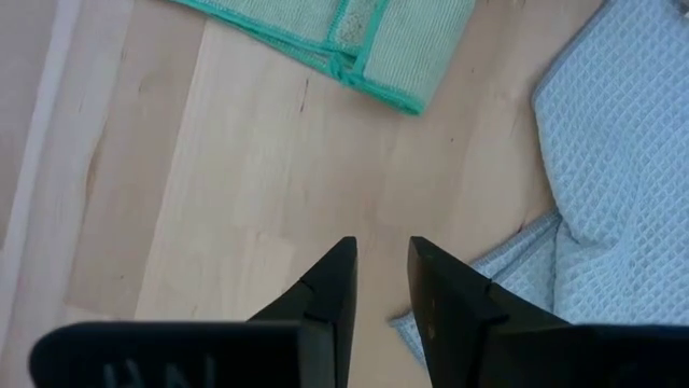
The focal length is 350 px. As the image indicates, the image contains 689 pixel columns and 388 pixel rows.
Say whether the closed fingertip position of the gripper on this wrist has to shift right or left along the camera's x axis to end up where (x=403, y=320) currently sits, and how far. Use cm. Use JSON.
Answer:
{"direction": "right", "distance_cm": 2.7}

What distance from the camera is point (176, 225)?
0.23m

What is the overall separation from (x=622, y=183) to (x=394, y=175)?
14.3cm

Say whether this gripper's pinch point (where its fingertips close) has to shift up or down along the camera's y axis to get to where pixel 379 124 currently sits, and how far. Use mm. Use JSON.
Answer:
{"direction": "up", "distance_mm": 67}

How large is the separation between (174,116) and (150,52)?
0.144 ft

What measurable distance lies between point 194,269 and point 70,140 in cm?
11.6

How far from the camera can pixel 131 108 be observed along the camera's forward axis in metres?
0.22

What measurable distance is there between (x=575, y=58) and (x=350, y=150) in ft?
0.53

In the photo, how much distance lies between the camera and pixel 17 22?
219mm

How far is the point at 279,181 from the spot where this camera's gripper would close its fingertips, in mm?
135

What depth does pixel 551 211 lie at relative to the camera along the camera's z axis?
23.4 centimetres

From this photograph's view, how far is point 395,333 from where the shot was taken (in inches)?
9.21

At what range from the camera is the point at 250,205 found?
0.752 feet

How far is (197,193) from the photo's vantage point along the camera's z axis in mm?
228

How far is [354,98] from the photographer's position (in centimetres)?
22.8

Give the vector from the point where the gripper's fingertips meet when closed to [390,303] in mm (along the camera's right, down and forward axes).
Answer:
(19, 52, 124)

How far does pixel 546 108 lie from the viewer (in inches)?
8.70

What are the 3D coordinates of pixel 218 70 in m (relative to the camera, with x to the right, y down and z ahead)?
(-0.084, -0.082, 0.224)

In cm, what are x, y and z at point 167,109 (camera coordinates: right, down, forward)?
(-11.7, -5.7, 22.5)

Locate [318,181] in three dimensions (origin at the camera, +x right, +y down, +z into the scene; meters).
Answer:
(-0.019, -0.011, 0.230)

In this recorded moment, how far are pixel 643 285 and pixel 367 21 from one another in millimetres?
253

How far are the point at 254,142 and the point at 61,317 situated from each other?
0.17m
